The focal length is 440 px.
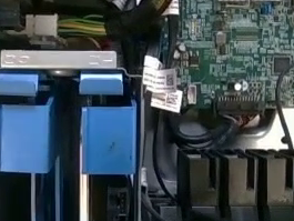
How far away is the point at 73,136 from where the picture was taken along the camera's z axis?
0.623ft

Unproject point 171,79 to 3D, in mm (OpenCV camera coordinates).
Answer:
(13, -17, 244)

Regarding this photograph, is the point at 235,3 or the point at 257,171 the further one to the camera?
the point at 235,3

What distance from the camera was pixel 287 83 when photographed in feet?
1.038

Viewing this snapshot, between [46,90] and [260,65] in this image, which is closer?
[46,90]

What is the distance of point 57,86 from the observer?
0.179m

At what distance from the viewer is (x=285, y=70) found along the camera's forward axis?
301 mm

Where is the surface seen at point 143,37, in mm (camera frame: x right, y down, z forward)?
(-2, -42, 253)

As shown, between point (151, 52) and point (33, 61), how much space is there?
0.100m

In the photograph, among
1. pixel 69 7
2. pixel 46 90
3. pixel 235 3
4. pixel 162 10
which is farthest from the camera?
pixel 235 3

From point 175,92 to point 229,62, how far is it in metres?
0.074

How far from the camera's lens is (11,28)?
184 mm

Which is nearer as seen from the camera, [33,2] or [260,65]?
[33,2]

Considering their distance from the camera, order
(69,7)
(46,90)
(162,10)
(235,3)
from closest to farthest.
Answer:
(46,90), (162,10), (69,7), (235,3)

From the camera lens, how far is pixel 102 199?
0.177 metres

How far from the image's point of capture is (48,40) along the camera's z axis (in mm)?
221

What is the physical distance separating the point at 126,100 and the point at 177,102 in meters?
0.084

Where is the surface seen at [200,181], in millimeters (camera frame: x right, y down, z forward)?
(28, 38, 239)

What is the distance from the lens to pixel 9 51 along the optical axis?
0.532 feet

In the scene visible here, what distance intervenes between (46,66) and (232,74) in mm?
177

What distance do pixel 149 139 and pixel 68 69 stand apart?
15.3 cm

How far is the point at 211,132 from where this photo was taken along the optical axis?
305mm

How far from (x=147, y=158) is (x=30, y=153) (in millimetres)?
158
